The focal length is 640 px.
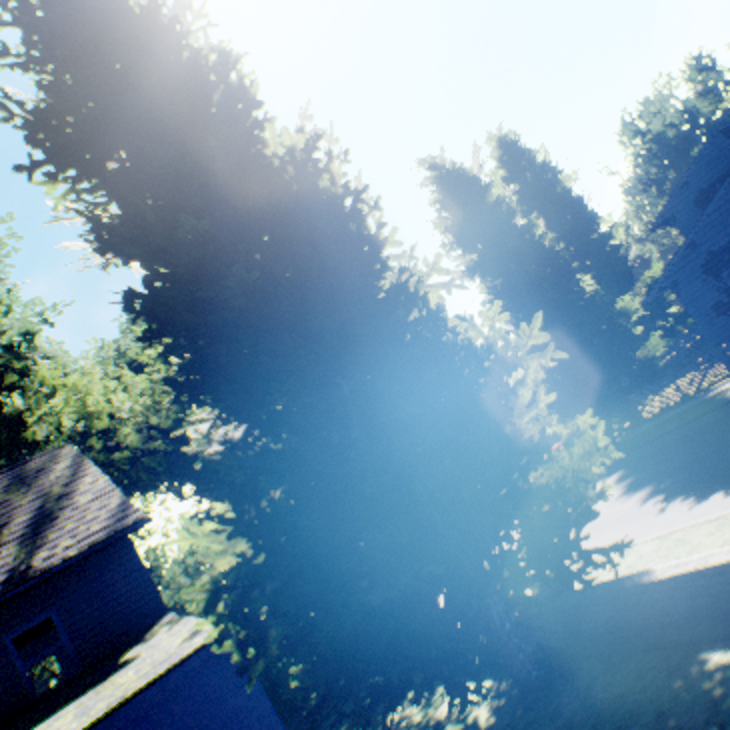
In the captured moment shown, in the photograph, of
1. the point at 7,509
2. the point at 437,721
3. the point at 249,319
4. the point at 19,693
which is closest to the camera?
the point at 249,319

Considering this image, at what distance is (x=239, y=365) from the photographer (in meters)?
10.3

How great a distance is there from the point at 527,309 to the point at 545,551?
61.2 feet

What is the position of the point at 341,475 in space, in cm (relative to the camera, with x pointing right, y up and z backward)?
(-28, -157, -991)

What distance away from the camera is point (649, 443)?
22.6 metres

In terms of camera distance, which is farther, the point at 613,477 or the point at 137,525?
the point at 613,477

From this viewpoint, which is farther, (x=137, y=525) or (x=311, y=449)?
(x=137, y=525)

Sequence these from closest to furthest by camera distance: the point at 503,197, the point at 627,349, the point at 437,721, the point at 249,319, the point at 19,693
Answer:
the point at 249,319 → the point at 437,721 → the point at 19,693 → the point at 627,349 → the point at 503,197

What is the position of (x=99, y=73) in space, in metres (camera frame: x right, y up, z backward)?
(-4.78, 5.41, -12.13)

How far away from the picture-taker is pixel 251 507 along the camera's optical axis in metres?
11.6

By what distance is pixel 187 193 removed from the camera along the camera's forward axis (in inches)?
416

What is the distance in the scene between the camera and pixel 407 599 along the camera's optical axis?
29.8 ft

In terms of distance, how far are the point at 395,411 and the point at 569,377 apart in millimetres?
18759

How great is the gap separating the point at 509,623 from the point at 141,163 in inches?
388

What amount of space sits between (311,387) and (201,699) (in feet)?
23.7

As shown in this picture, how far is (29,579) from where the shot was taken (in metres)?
17.4

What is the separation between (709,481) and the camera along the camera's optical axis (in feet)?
44.5

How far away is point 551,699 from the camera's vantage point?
9.60 meters

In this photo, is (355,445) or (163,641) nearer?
(355,445)

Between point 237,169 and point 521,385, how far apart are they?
18.9 feet

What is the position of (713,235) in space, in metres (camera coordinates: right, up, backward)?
(14.80, 5.52, -24.82)

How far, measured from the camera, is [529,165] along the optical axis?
181 ft

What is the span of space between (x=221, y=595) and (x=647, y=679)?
5694 millimetres
